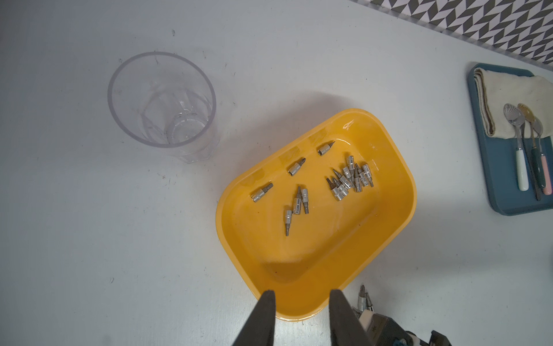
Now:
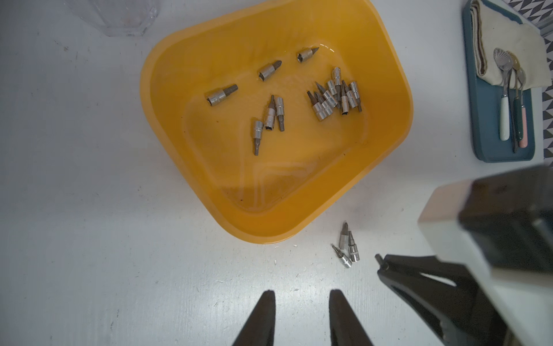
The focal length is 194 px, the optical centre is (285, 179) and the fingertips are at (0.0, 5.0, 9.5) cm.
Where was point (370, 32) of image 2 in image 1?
[374, 131]
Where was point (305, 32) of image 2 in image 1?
[323, 136]
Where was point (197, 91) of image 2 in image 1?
[244, 193]
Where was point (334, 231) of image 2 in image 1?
[354, 295]
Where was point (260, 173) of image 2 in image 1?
[290, 249]
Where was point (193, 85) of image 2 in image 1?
[243, 190]
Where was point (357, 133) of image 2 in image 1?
[370, 206]
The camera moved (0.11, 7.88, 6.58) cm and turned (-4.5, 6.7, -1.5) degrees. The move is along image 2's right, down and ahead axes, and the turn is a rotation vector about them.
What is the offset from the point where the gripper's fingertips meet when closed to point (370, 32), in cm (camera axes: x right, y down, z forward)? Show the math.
In image 1: (374, 131)
Lens distortion: small
With the camera's turn undone = (374, 131) rotated by (4.5, -6.7, 1.5) degrees = (351, 119)
Disparity in y = 119 - 32 = 87 px
Pixels from centre = 119 - 179 = -60 px
Depth = (focal length · move down - pixels from centre · move ahead) / disparity = (194 · 7.88 - (-60) · 6.58) / 87 = (1528.72 - (-394.8)) / 87 = 1923.52 / 87 = 22.1 cm
Right of the camera ≈ 9.7 cm
Down from the camera ≈ -15.7 cm
From the fingertips = (right, down, depth) - fingertips = (9.7, -15.7, 22.1) - (0.0, 5.0, 9.5) = (9.7, -20.7, 12.6) cm
Between the fingers? no
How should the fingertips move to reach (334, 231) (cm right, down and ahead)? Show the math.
In image 1: (354, 295)
Lens distortion: small, but non-square pixels can throw off triangulation
Depth by eye ≈ 26.0 cm
Right of the camera ≈ 6.5 cm
Down from the camera ≈ 6.5 cm
From the fingertips = (right, down, depth) - fingertips = (6.5, 6.5, 26.0) - (0.0, 5.0, 9.5) = (6.5, 1.5, 16.5) cm
Between the fingers? no
